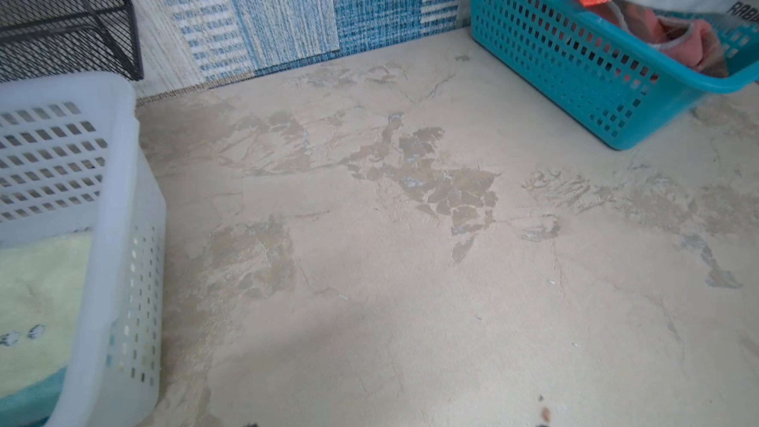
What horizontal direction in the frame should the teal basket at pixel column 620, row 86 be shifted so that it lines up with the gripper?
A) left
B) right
A

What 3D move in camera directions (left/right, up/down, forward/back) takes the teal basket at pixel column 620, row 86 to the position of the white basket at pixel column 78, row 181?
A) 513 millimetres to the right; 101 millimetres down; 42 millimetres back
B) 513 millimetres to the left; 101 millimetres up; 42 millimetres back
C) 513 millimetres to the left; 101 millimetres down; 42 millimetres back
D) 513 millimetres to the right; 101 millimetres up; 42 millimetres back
C

